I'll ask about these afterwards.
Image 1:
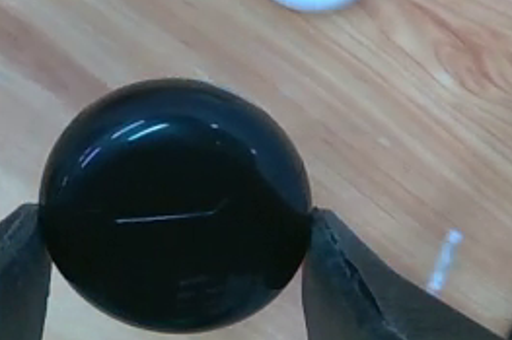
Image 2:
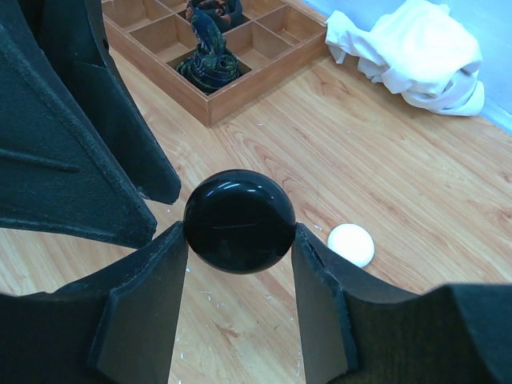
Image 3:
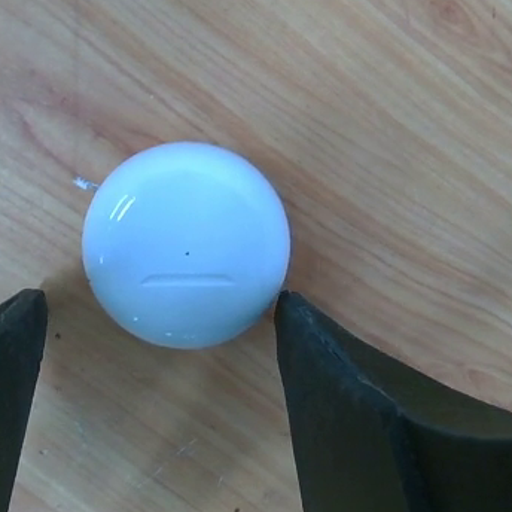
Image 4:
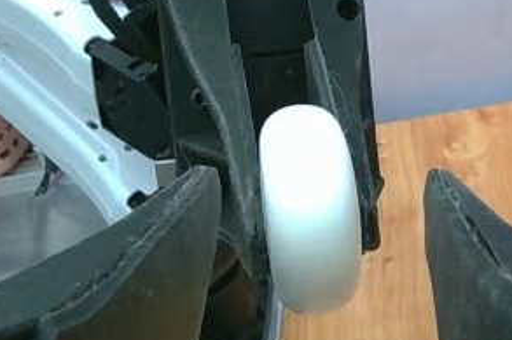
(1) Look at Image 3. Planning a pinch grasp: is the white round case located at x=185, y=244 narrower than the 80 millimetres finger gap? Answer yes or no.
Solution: Yes
